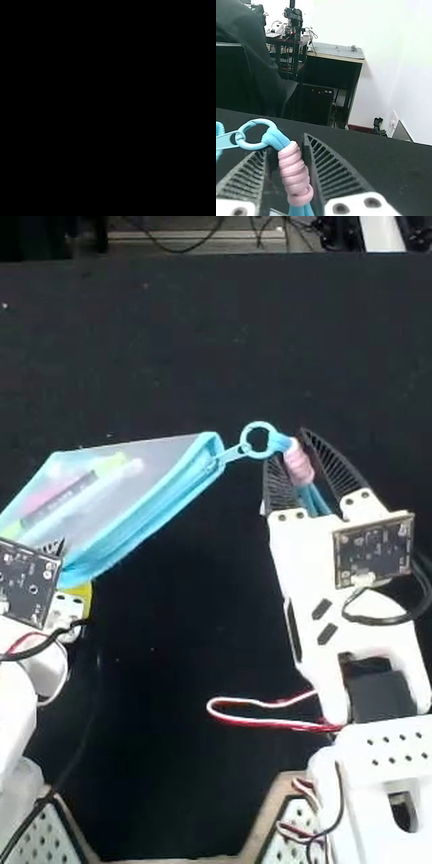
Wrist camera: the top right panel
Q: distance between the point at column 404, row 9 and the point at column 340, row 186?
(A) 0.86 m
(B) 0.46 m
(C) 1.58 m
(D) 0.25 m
C
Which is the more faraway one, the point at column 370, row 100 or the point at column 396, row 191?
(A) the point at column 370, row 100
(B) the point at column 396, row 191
A
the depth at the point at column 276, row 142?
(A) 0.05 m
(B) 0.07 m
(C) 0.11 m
C
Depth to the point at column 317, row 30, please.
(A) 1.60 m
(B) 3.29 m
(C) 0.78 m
A
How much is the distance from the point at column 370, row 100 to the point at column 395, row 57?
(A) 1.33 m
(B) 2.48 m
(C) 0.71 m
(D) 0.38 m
D
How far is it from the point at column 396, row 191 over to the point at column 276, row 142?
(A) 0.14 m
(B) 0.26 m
B
